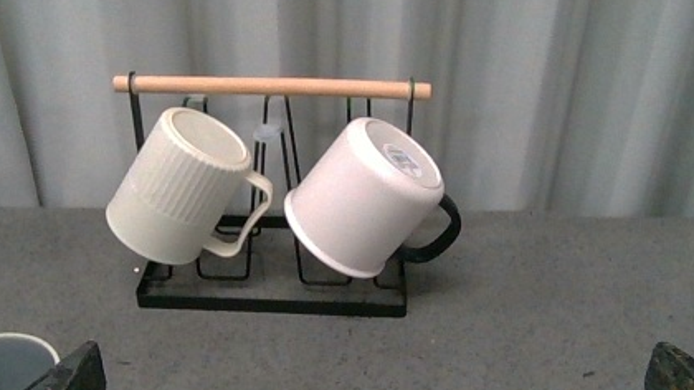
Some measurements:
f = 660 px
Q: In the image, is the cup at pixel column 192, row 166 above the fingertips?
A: Yes.
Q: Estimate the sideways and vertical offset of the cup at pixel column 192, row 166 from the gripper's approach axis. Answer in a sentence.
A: Go 9.0cm left and 13.3cm down.
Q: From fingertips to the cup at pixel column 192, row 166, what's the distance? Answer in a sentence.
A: It's 37.4cm.
